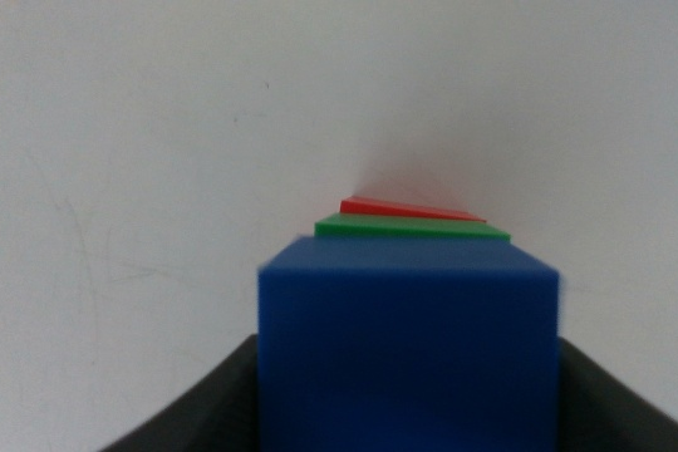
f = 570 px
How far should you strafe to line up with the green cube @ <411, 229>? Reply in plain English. To be in line with the green cube @ <411, 229>, the fingertips should slide 0.6 cm to the right.
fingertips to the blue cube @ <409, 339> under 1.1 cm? No
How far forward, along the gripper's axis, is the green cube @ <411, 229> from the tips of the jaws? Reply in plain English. The approach-axis offset between the TCP and the green cube @ <411, 229> is 5.8 cm.
